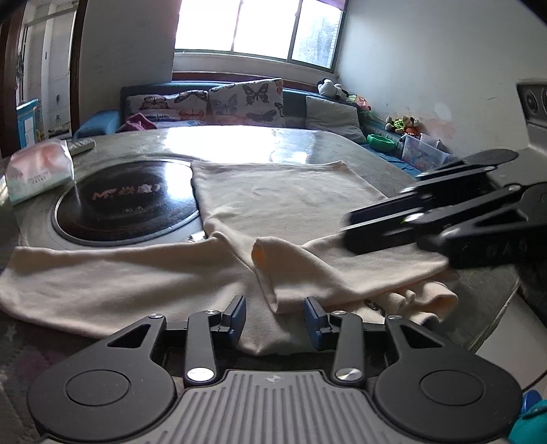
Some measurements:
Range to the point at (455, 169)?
From the lens, the point at (455, 169) is about 14 cm away.
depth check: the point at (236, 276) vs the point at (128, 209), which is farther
Comparing how far the point at (236, 276) and the point at (128, 209) are from the camera, the farther is the point at (128, 209).
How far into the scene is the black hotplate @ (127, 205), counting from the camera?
Relative to the camera, the black hotplate @ (127, 205) sits at a depth of 28 cm.
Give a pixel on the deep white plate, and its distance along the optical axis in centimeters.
I can't find the deep white plate in this picture.
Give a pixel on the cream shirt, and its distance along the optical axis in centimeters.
(274, 205), 31 cm
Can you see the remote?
No
